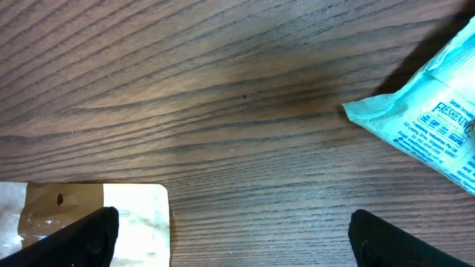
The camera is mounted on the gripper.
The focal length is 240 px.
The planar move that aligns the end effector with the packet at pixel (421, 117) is 7.1 cm right and 3.9 cm up.
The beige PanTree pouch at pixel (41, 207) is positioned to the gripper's left.
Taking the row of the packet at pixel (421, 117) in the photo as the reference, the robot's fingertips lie below it.
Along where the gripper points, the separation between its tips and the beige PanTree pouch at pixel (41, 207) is 6.7 cm.
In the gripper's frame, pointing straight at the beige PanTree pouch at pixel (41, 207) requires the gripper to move down.
